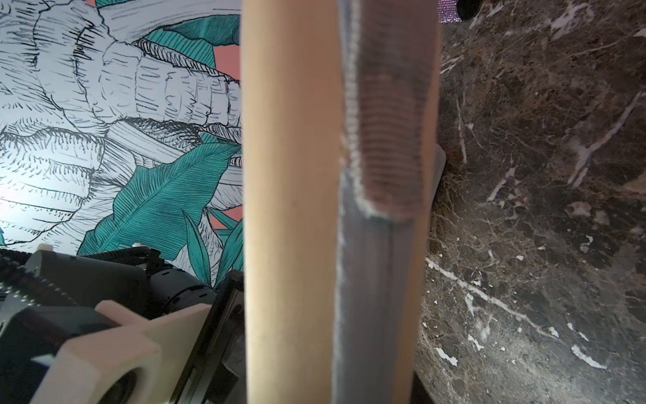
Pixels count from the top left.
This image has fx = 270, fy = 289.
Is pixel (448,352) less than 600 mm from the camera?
Yes
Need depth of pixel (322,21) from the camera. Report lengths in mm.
48 mm
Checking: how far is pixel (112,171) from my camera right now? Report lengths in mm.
583 mm
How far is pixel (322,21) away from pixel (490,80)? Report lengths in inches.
13.4 in
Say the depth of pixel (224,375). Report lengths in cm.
8.7 cm
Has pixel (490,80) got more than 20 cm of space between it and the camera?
Yes
